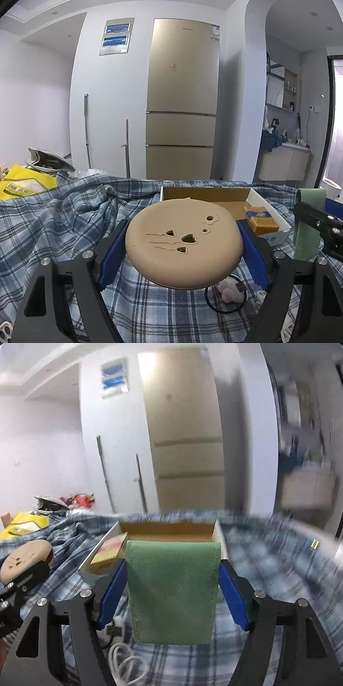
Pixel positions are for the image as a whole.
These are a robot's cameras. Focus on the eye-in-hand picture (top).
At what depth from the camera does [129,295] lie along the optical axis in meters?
0.158

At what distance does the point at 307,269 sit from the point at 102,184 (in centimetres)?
38.9

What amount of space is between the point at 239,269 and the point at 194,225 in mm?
174

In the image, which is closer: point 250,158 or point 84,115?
point 250,158

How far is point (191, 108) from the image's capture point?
111.8 centimetres

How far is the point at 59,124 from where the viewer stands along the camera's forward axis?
2.669m

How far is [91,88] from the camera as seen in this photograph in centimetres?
141.4

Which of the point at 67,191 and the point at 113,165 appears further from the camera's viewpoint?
the point at 113,165

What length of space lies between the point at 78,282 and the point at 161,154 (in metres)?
1.182

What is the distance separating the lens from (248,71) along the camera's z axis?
1.091m

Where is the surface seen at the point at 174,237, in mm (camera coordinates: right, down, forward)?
(2, 39, 90)

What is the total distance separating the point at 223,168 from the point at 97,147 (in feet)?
4.472

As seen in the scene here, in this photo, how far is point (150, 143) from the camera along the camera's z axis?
118.4 centimetres

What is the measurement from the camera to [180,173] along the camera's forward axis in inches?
50.42

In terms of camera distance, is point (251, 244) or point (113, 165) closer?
point (251, 244)

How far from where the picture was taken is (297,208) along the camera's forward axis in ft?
0.412

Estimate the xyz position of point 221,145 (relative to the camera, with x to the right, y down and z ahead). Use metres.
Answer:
(0.529, -0.280, 1.658)
